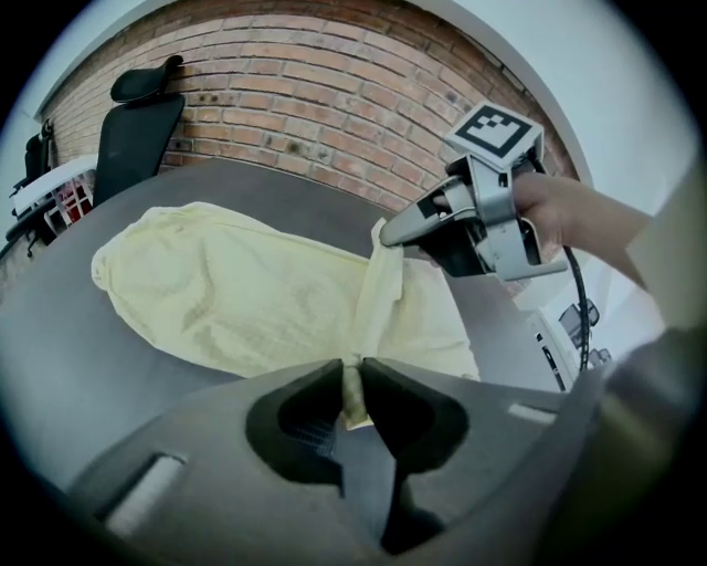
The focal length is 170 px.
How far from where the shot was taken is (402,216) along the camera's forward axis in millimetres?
162

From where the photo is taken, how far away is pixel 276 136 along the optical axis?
40.1 centimetres

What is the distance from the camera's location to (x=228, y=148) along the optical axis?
401 millimetres

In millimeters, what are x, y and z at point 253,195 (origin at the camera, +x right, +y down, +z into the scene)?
(-209, -175, 298)

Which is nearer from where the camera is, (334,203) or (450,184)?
(450,184)

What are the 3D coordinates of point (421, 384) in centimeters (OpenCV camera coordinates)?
(3.2, 5.0, 6.8)

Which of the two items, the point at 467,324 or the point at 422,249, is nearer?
the point at 422,249

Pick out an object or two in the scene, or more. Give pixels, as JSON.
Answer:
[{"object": "brick wall", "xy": [331, 100]}, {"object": "black chair", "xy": [139, 121]}]

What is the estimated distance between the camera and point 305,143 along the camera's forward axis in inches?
16.63

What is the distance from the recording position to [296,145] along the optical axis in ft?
1.394

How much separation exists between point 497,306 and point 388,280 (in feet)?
1.354

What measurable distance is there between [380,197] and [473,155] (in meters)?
0.480

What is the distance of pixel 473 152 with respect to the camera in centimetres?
9.7

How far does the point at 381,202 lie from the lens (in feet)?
1.817

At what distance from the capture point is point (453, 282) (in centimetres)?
35.1

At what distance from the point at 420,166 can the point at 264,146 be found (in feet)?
1.677

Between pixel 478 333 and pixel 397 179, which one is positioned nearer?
pixel 478 333

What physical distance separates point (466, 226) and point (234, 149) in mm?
694
